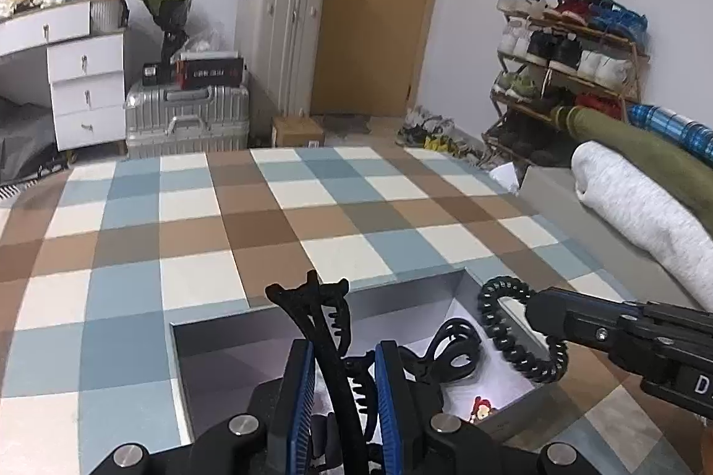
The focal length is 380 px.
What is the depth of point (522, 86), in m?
1.398
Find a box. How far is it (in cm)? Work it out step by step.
Pixel: (289, 130)
Endpoints: (271, 132), (323, 132)
Apparent size = 323 - 271 = 52 px
Real size ≈ 20.3 cm
Depth = focal length × real size / apparent size = 380 × 20.3 / 52 = 148.3 cm
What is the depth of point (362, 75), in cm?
213.2
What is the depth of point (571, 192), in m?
0.442
